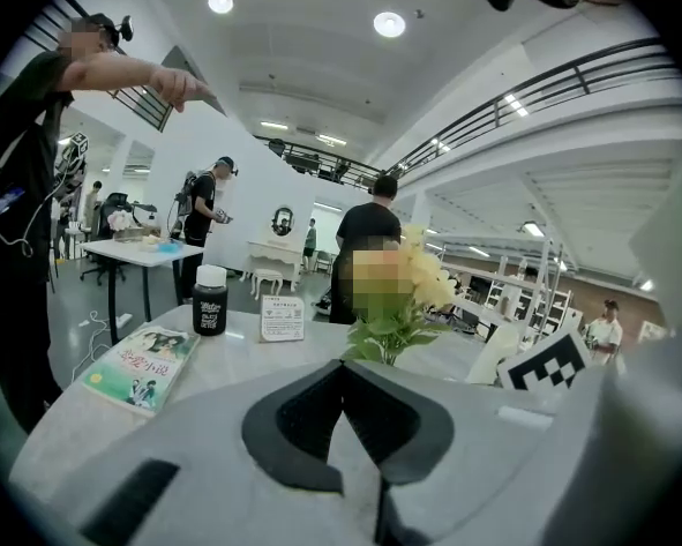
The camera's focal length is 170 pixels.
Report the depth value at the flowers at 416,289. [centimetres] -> Approximately 18.6cm.
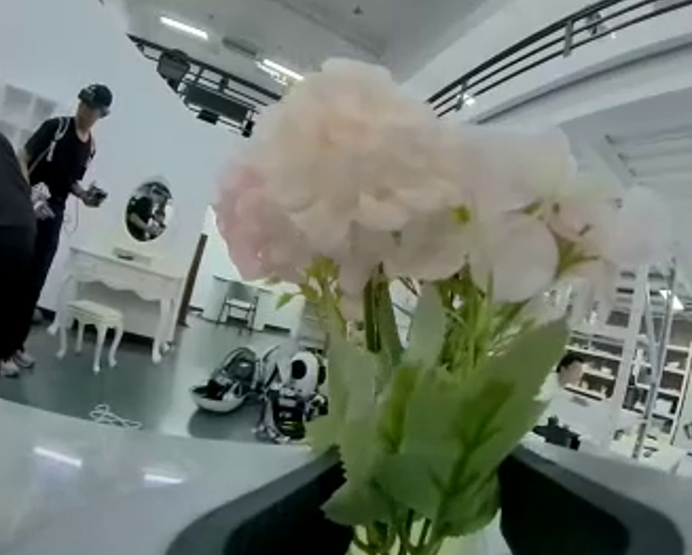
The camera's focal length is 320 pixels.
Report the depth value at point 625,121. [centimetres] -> Approximately 131.8cm.
